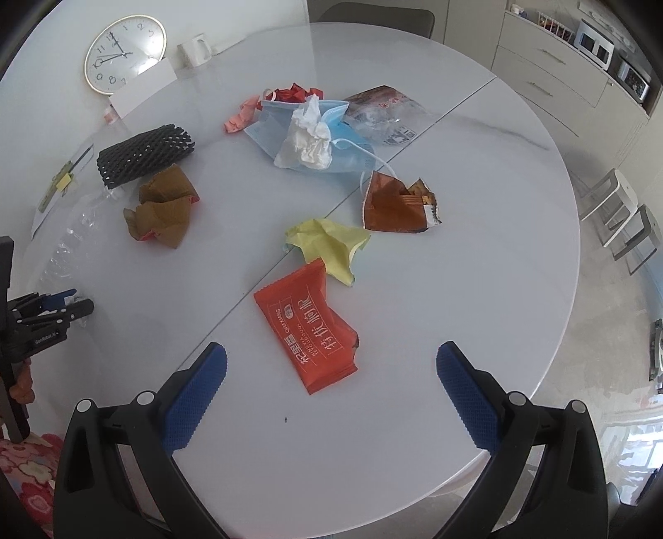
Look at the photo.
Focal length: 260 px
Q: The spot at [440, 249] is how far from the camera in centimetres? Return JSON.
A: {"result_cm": 19.6}
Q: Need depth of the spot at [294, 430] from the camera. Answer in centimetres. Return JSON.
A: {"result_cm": 15.1}
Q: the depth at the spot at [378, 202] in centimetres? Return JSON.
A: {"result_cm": 20.2}
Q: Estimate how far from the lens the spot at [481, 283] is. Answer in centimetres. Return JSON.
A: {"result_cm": 18.2}
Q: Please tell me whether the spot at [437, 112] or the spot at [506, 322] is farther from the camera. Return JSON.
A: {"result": "spot at [437, 112]"}
